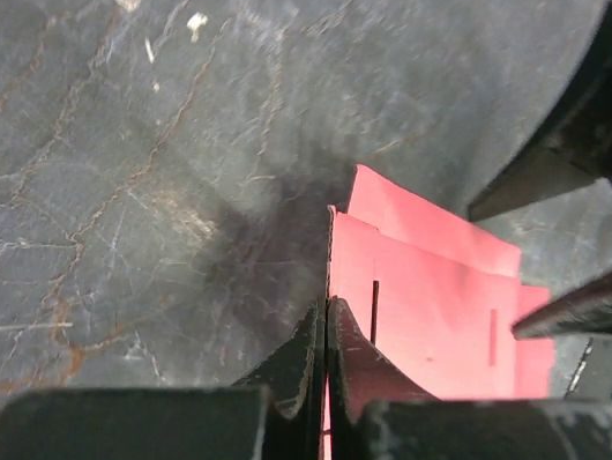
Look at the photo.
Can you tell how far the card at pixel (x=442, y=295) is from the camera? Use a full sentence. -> The range from the camera to the card at pixel (x=442, y=295) is 21.6 cm.
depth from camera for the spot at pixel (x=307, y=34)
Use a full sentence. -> The spot at pixel (x=307, y=34) has a depth from the camera of 20.9 cm.
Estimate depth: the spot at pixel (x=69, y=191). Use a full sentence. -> The spot at pixel (x=69, y=191) is at a depth of 16.0 cm.
